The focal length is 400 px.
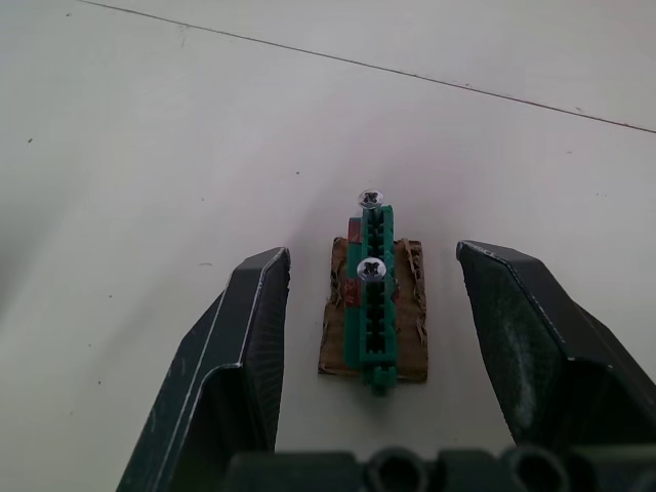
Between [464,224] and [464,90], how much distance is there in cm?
6.2

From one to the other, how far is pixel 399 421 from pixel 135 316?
2.90 inches

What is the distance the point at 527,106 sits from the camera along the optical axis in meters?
0.139

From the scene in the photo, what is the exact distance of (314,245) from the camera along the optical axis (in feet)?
0.387

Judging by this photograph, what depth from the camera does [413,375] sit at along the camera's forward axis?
0.094 metres

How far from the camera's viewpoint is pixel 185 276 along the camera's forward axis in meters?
0.114

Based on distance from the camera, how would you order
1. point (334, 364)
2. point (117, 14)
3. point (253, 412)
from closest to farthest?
point (253, 412) → point (334, 364) → point (117, 14)

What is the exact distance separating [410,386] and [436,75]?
0.375 ft

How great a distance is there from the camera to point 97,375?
0.100 m

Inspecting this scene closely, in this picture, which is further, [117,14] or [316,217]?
[117,14]

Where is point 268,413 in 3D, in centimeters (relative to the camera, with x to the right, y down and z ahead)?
(-1.1, 3.0, 7.2)

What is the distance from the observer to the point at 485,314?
0.299 ft

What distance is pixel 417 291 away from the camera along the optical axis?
104 millimetres

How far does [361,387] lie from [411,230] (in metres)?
0.046

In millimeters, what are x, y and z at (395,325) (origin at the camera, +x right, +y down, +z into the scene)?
(16, 19, 94)

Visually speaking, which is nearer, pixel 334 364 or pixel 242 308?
pixel 242 308

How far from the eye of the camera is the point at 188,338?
0.066 m

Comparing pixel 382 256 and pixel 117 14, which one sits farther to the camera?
pixel 117 14

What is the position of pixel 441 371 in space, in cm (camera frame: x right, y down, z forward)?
(2.7, 3.0, 9.6)

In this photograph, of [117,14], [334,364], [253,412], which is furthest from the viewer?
[117,14]

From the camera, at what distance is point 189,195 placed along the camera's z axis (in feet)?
0.425

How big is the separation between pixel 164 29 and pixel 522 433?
0.209 meters
